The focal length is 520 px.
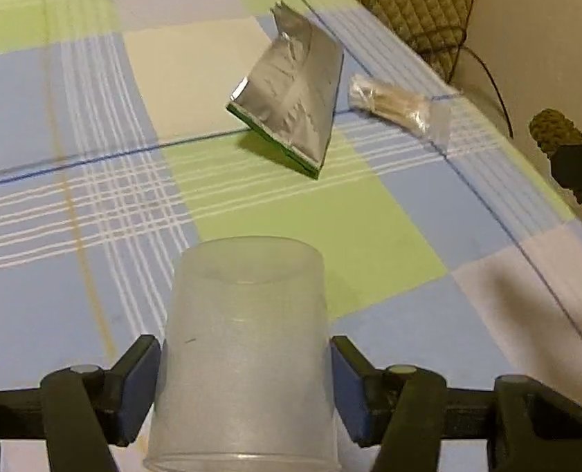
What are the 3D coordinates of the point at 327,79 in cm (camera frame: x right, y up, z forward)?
(3.2, 13.0, 41.5)

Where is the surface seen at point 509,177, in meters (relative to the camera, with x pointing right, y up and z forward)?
(0.194, 0.050, 0.427)

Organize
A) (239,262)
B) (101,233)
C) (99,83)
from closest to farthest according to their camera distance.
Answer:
(239,262) < (101,233) < (99,83)

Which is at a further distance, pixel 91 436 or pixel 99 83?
pixel 99 83

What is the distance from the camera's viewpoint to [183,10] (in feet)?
1.66

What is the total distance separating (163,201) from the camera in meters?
0.34

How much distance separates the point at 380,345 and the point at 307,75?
0.698 ft

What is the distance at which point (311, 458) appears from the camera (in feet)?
0.41

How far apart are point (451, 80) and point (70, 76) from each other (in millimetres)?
913

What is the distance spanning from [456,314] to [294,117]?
0.18m

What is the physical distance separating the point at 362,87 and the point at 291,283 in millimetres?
315

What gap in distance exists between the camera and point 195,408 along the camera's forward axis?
12.5 cm

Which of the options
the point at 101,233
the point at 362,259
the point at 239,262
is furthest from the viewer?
the point at 362,259

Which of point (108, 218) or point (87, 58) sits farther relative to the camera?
point (87, 58)

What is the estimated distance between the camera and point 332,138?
412mm

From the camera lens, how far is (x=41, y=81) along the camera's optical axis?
0.39 m

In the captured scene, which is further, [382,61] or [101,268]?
[382,61]

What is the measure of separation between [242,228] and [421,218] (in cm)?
13.3

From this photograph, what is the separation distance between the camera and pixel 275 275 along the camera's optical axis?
148mm

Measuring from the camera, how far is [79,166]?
0.34m

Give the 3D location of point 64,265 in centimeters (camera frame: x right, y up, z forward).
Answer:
(-13.6, -1.8, 29.1)

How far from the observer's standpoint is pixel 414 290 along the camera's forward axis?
1.080ft

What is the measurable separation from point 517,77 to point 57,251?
938 millimetres
